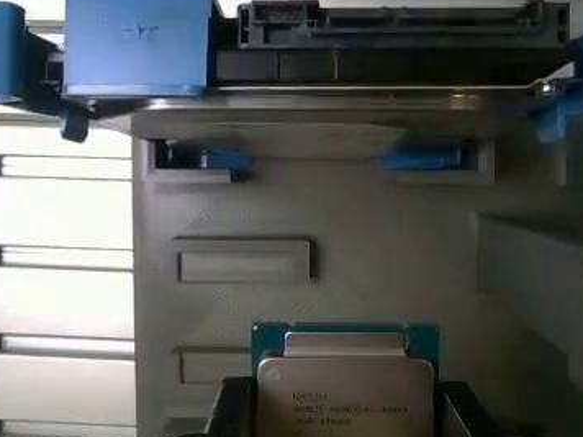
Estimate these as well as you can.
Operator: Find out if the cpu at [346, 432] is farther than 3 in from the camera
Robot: Yes
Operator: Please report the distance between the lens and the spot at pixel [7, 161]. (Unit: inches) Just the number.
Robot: 11.1
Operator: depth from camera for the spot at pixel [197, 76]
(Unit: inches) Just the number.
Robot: 4.4
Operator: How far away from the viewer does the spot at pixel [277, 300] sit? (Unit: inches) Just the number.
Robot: 10.4
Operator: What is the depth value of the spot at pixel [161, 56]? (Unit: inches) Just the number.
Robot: 4.4
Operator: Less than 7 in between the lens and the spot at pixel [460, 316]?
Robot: No
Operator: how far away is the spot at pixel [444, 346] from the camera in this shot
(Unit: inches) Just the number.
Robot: 10.6
